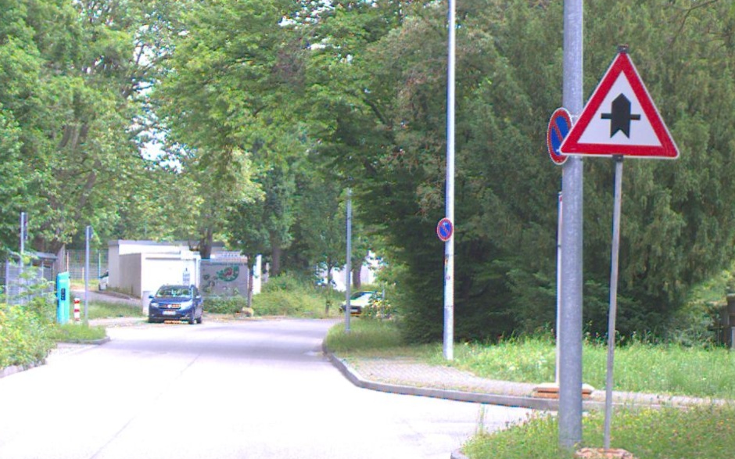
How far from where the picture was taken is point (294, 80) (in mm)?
62846

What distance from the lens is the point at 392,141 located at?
64.6m

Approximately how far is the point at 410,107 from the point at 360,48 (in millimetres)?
1786

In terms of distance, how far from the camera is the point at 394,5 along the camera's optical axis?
213 feet

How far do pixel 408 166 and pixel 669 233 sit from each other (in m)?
13.9

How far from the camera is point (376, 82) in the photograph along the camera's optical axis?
60272mm

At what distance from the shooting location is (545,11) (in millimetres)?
54036

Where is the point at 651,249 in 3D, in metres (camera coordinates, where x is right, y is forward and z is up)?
(5.56, 52.66, -0.40)

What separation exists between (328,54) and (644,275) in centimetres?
1174

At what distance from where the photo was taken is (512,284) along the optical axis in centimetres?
6683

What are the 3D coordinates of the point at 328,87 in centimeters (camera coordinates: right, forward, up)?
(-91, 6224, 325)

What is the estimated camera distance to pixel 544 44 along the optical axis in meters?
54.1

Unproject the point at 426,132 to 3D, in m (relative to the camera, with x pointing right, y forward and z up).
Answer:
(1.31, 59.89, 2.14)

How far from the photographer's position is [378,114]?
6518 centimetres

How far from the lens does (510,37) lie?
5660 centimetres

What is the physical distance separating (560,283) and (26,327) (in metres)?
15.9
